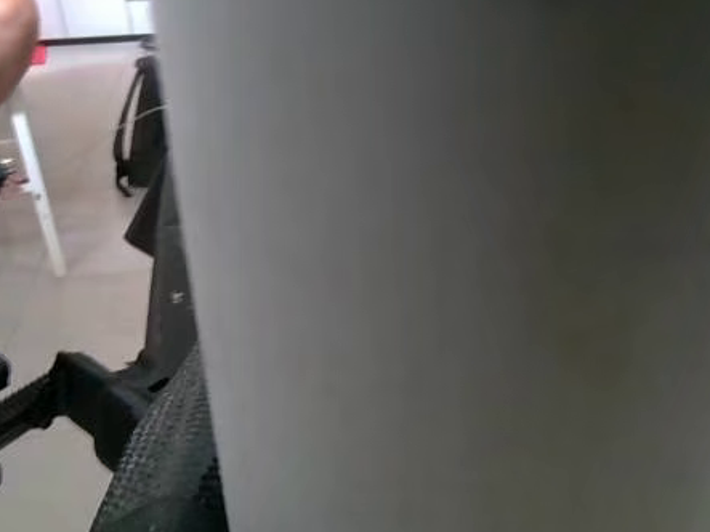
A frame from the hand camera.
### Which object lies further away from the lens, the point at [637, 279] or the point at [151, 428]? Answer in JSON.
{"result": "point at [151, 428]"}

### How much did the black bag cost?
I can't tell from the photo.

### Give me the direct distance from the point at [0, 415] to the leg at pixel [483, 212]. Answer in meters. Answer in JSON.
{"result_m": 0.172}

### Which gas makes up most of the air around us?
Nitrogen.

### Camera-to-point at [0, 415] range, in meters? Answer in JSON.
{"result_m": 0.175}

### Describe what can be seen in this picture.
A plain grey surface very close to the camera blocks most of the view. Along the left side there is a pale floor, a black bag with straps, a slanted white leg and some black parts, one of them with a mesh texture. A bit of someone's skin shows at the upper left edge.

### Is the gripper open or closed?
Can't tell; its jaws aren't clearly visible.

